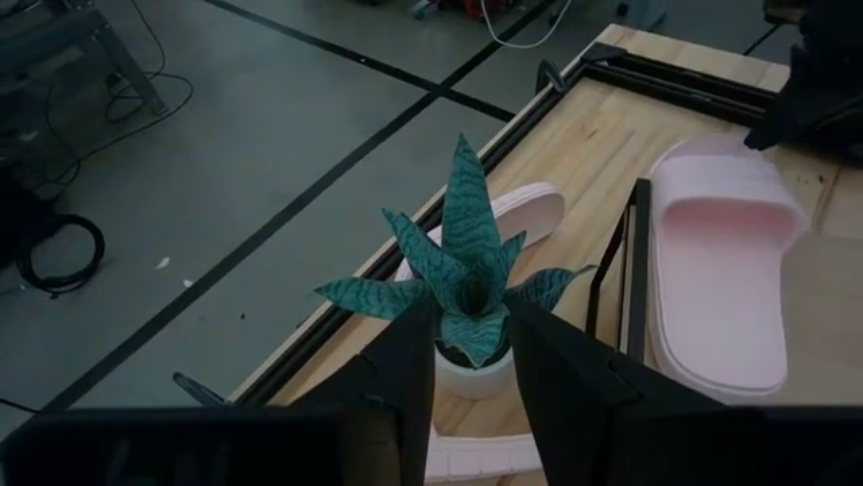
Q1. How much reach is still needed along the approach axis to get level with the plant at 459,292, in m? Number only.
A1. 0.23

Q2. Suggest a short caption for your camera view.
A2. Potted plant and pink slides at the gripper

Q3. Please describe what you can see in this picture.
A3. A green potted plant is near your dark gripper fingers, with pale pink sandals and a black frame around it on a table above a grey floor marked with dark lines.

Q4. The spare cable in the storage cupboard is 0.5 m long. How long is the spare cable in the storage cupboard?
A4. 0.5 m

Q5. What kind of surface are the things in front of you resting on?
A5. They are resting on a light wooden tabletop.

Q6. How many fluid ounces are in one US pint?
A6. 16 fluid ounces

